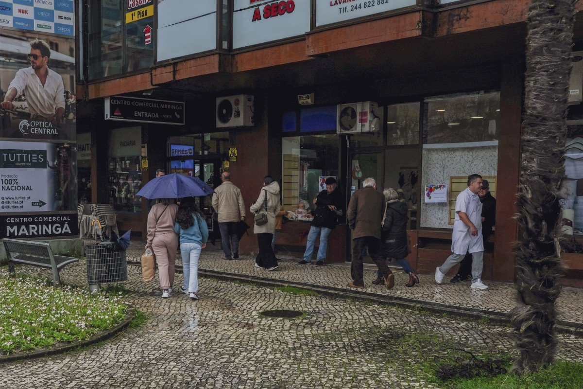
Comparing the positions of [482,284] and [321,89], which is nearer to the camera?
[482,284]

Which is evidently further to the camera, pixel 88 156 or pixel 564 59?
pixel 88 156

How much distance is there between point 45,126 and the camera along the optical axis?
12.6m

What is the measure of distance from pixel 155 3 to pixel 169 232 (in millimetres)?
6123

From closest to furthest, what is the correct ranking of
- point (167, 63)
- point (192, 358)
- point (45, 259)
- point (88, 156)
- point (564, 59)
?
point (564, 59), point (192, 358), point (45, 259), point (167, 63), point (88, 156)

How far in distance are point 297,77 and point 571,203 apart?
5492mm

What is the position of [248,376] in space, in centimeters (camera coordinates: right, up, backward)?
(-37, -159, -529)

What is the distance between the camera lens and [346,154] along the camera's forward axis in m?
12.7

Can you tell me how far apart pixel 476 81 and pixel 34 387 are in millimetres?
8465

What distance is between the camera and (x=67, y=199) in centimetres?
1291

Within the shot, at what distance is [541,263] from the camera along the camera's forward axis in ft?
15.3

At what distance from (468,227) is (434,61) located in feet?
9.41

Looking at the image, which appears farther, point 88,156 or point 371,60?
point 88,156

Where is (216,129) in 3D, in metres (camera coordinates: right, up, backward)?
(-1.86, 1.61, -15.00)

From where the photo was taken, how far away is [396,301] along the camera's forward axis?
8.50m

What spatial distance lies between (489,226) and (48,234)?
28.7 feet

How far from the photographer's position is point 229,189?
42.1 feet

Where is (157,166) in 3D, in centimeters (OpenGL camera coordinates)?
(-379, 80, -1708)

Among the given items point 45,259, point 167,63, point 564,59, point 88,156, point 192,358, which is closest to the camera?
point 564,59

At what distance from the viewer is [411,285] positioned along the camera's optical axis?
9664 millimetres

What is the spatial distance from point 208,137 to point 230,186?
3.10 metres

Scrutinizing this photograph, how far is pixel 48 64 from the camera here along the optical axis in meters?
12.7

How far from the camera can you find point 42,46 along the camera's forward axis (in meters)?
12.6
